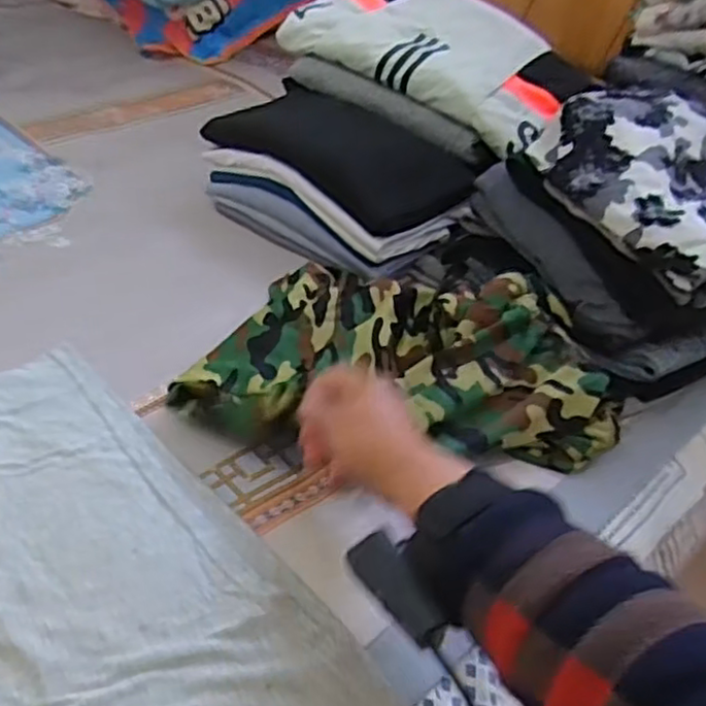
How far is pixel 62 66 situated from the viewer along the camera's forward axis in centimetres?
119.5

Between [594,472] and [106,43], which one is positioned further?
[106,43]

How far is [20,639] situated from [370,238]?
0.519 meters

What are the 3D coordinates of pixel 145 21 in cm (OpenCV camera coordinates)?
(-38.3, -59.2, 132.2)

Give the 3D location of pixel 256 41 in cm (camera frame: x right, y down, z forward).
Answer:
(-18.6, -55.8, 135.2)

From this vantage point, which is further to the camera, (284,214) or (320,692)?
(284,214)

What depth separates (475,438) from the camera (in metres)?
0.590

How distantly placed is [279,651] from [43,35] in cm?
123.8

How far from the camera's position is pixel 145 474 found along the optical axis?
1.758 feet

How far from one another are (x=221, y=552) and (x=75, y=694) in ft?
0.445

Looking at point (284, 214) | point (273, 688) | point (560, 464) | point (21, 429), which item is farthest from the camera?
point (284, 214)

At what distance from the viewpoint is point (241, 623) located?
0.443 m

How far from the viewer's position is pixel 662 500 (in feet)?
2.108

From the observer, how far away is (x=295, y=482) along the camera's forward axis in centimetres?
56.4

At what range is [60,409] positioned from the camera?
22.85 inches

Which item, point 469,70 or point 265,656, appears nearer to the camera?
point 265,656

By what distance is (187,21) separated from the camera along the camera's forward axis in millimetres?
1282

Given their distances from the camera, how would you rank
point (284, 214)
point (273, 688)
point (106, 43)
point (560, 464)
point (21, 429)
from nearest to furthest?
point (273, 688)
point (21, 429)
point (560, 464)
point (284, 214)
point (106, 43)

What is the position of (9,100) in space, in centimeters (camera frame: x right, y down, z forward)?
(-52.3, -37.7, 106.2)

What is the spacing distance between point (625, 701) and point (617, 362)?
1.419 ft

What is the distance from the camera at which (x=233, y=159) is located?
0.841 m

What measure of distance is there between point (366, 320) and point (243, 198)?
0.267m

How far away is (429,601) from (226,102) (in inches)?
36.48
